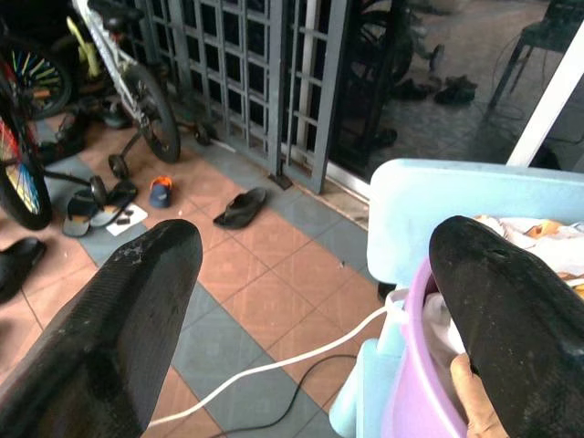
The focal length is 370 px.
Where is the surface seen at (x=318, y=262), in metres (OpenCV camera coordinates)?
(0.071, 0.133, 1.125)

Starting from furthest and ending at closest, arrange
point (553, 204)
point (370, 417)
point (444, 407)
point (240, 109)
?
point (240, 109) → point (370, 417) → point (553, 204) → point (444, 407)

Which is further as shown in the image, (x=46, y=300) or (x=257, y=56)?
(x=257, y=56)

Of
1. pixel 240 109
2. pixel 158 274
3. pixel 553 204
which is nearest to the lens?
pixel 158 274

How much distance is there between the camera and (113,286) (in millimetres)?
64

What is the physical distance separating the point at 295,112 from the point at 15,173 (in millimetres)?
874

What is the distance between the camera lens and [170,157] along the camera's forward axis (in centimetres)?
136.8

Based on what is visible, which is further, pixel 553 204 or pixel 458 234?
pixel 553 204

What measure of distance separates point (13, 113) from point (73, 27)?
1.923 ft

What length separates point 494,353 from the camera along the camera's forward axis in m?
0.07

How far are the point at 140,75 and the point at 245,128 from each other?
0.40 meters

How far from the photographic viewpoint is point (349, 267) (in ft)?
3.67

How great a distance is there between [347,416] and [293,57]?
3.249ft

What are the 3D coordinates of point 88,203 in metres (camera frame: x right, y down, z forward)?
(-0.681, -0.049, 1.201)

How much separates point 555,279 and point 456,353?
0.27 meters

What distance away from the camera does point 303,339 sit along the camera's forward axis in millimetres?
949

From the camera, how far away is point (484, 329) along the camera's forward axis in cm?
7.8

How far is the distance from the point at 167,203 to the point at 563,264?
1155 millimetres

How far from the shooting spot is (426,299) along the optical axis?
357mm

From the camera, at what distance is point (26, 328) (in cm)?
93.1

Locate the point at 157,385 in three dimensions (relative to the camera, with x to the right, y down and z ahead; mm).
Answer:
(-28, 34, 75)

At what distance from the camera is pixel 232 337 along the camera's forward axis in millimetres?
943
